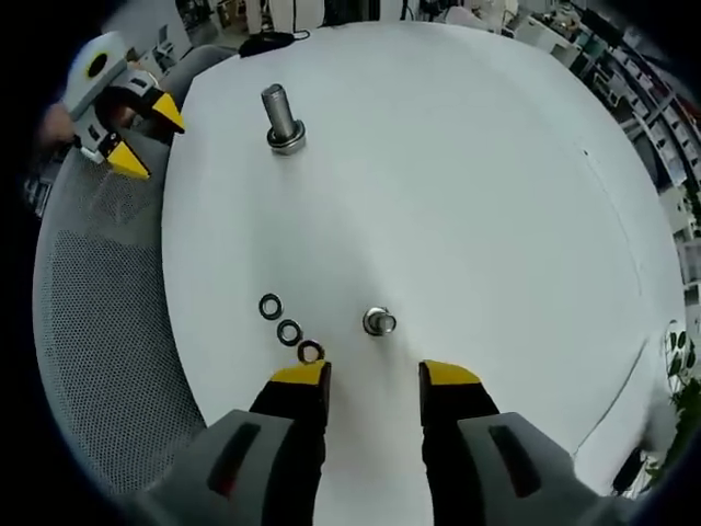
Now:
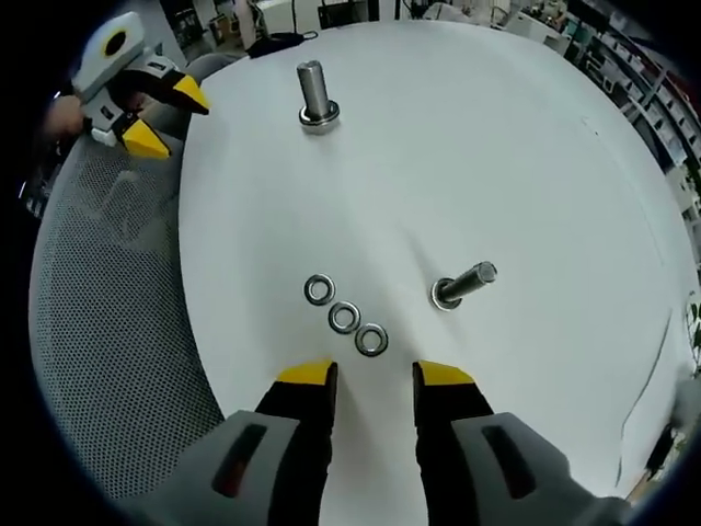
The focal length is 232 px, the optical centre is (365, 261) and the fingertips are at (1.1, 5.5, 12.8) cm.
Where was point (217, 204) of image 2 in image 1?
[193, 221]
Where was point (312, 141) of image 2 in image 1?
[279, 161]
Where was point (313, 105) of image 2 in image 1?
[279, 127]
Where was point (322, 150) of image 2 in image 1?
[288, 170]
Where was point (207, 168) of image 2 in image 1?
[187, 182]
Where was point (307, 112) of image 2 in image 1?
[274, 132]
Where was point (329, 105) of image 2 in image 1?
[295, 126]
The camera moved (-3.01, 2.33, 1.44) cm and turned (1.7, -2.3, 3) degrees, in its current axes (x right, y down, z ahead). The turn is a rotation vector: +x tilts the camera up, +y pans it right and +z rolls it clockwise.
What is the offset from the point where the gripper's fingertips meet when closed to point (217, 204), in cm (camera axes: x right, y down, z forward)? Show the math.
Match in image 1: (193, 221)
Lens distortion: large, but it has little effect on this depth
With the camera's turn undone = (193, 221) rotated by (-1.7, 2.3, -3) degrees = (206, 238)
Shift in y = 238 − 204 = 34 px
Pixels from centre = 238 − 261 = -23 px
Depth = (focal length × move down − pixels from centre × move ahead) ÷ shift = (232 × 2.33 − (-23) × 1.44) ÷ 34 = (540.56 − (-33.12)) ÷ 34 = 573.68 ÷ 34 = 16.9 cm
Right of the camera ≈ -13.0 cm
Down from the camera ≈ -5.0 cm
From the fingertips = (right, down, depth) − fingertips = (-13.0, -5.0, 16.9) − (1.1, 5.5, 12.8) = (-14.1, -10.5, 4.1) cm
Would closing now pinch that exact spot? no
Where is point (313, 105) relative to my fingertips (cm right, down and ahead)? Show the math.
Match in image 1: (279, 127)
Lens distortion: too large to triangulate
Depth by eye ≈ 15.6 cm
Right of the camera ≈ -4.3 cm
Down from the camera ≈ -12.8 cm
From the fingertips = (right, down, depth) − fingertips = (-4.3, -12.8, 15.6) − (1.1, 5.5, 12.8) = (-5.4, -18.3, 2.8) cm
Would closing now pinch that exact spot? no
